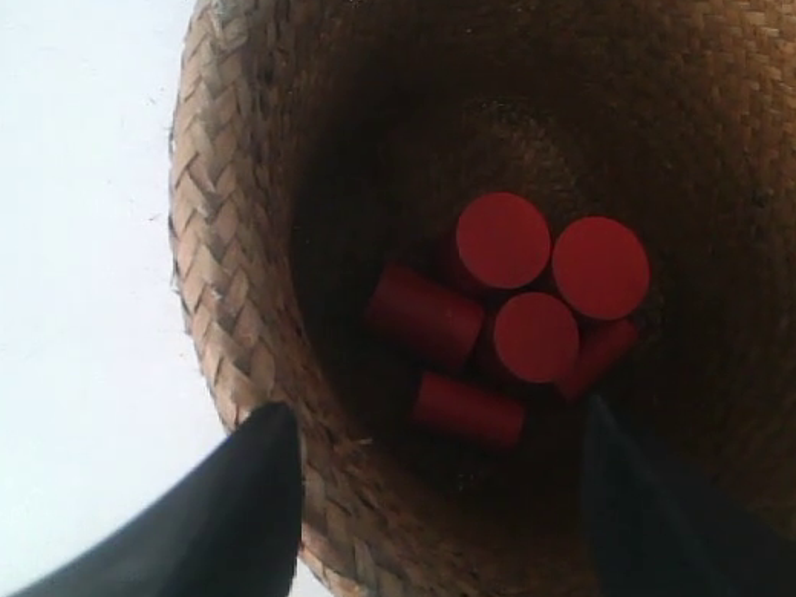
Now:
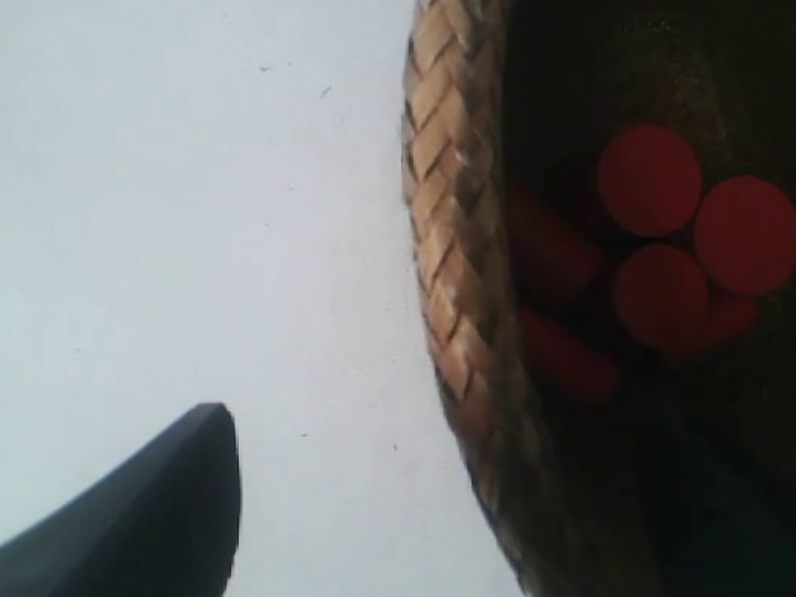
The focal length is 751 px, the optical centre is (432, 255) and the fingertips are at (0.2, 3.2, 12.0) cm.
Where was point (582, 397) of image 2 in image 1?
[494, 442]
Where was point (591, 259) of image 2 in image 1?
[473, 315]
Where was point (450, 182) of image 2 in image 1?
[213, 313]
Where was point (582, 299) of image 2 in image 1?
[472, 355]
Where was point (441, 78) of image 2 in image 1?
[192, 239]
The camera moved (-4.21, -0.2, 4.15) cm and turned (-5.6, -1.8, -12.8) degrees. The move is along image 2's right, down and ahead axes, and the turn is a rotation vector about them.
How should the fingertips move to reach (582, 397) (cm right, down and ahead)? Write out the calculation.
Same point in image 1: (494, 442)
Lens distortion: small
Corrected for the turn = (494, 442) rotated by (5.6, 1.8, 12.8) degrees = (482, 378)
Parallax in x = 482 − 582 = -100 px
Pixels from centre = 482 − 432 = 50 px
Depth = (focal length × move right − pixels from centre × move ahead) / parallax = (751 × (-4.21) − 50 × 4.15) / (-100) = (-3161.71 − 207.5) / (-100) = -3369.21 / (-100) = 33.7 cm
Right of the camera = (x − centre x) × depth / focal length = (582 − 432) × 33.7 / 751 = 6.7 cm
Down from the camera = (y − centre y) × depth / focal length = (397 − 255) × 33.7 / 751 = 6.4 cm
From the fingertips = (right, down, depth) − fingertips = (6.7, 6.4, 33.7) − (0.2, 3.2, 12.0) = (6.5, 3.2, 21.7) cm
Between the fingers? no
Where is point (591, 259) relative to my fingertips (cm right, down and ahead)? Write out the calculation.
Same point in image 1: (473, 315)
Lens distortion: small
Corrected for the turn = (473, 315) rotated by (5.6, 1.8, 12.8) degrees = (490, 252)
Parallax in x = 490 − 591 = -101 px
Pixels from centre = 490 − 432 = 58 px
Depth = (focal length × move right − pixels from centre × move ahead) / parallax = (751 × (-4.21) − 58 × 4.15) / (-101) = (-3161.71 − 240.7) / (-101) = -3402.41 / (-101) = 33.7 cm
Right of the camera = (x − centre x) × depth / focal length = (591 − 432) × 33.7 / 751 = 7.1 cm
Down from the camera = (y − centre y) × depth / focal length = (259 − 255) × 33.7 / 751 = 0.2 cm
From the fingertips = (right, down, depth) − fingertips = (7.1, 0.2, 33.7) − (0.2, 3.2, 12.0) = (6.9, -3.0, 21.7) cm
Between the fingers? no
